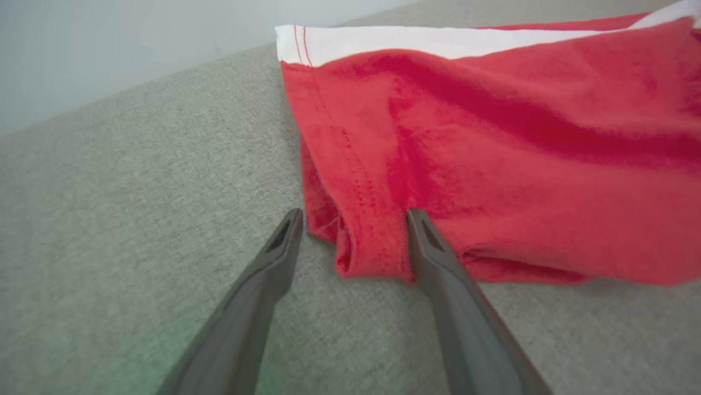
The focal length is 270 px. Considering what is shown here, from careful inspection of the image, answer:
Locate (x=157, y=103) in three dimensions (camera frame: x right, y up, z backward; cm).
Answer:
(-11.0, 5.0, -15.2)

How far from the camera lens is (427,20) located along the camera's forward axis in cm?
22.0

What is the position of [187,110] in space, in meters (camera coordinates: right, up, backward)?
(-0.089, 0.044, -0.147)

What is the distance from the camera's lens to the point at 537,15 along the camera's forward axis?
0.231 m

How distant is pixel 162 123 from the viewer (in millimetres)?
139

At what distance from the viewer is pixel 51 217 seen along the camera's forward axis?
0.329 feet

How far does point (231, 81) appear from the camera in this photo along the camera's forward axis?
0.165 metres

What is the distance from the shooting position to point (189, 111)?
146 mm

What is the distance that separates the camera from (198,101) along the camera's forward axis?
153 mm

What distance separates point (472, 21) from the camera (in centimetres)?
22.2

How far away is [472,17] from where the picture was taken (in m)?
0.227

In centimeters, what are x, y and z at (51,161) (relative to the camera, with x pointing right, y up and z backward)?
(-14.3, 1.4, -12.2)

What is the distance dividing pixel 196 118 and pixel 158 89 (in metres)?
0.047
